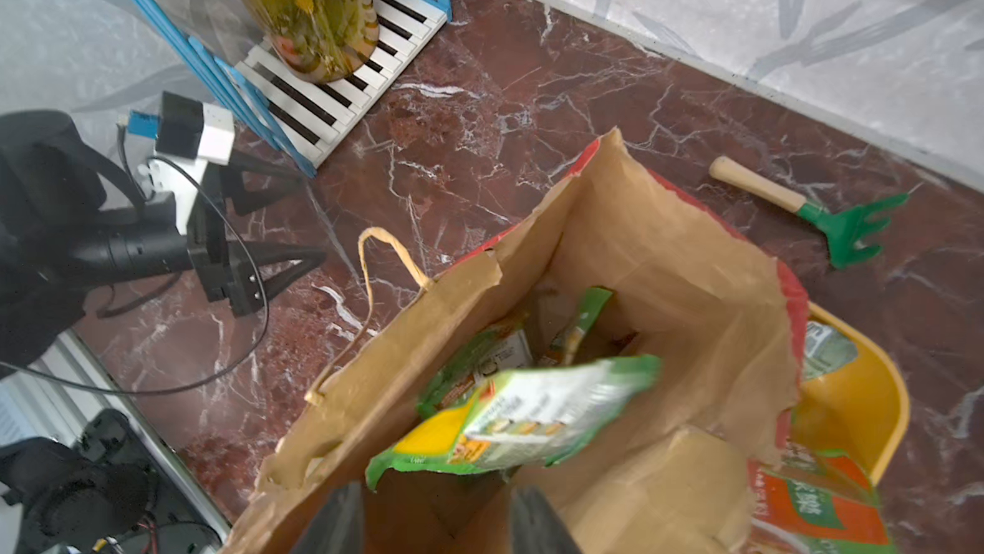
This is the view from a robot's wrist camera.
To line the gripper up with the orange-and-green packet seen at column 807, row 541, it should move 27 cm to the right and 22 cm down.
To be in line with the red paper carrier bag seen at column 657, row 275, the fingertips should slide 14 cm to the right.
In the gripper's forward direction, the gap from the tips to the orange-and-green packet seen at column 807, row 541 measures 13 cm.
